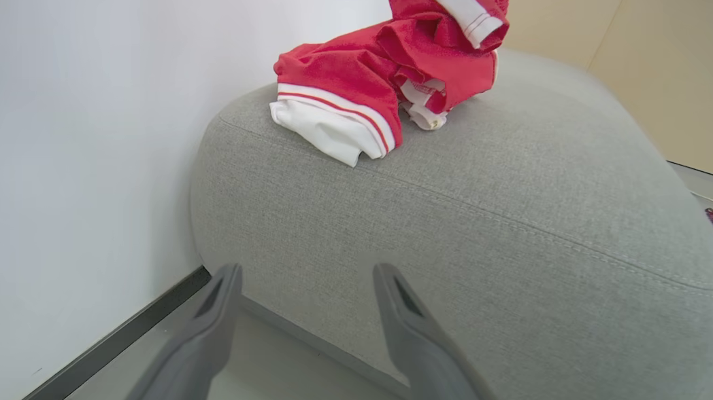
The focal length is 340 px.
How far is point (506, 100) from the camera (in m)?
0.386
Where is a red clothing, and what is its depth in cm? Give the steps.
Location: (369, 79)
Edges: (372, 26), (433, 130)
Span in pixels = sqrt((433 - 372)^2 + (130 - 26)^2) = 121 px
Real span ≈ 11.2 cm
Depth = focal length * real span / span in pixels = 340 * 11.2 / 121 = 31.5 cm
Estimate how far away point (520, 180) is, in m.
0.273
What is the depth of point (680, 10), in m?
0.969
